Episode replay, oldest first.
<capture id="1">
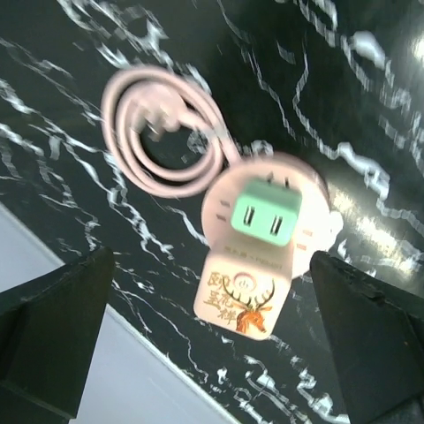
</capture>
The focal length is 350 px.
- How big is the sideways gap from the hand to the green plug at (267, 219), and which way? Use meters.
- 0.03 m right
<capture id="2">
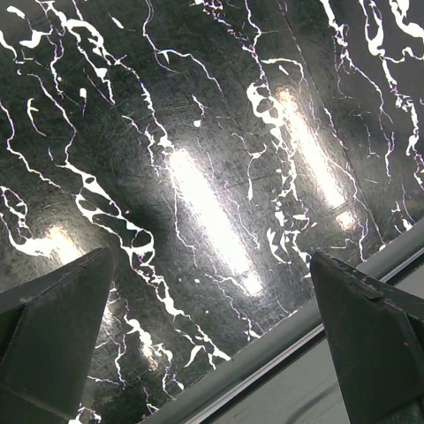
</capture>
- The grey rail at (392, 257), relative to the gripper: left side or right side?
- Right
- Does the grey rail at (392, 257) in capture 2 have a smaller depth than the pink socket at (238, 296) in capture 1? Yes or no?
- No
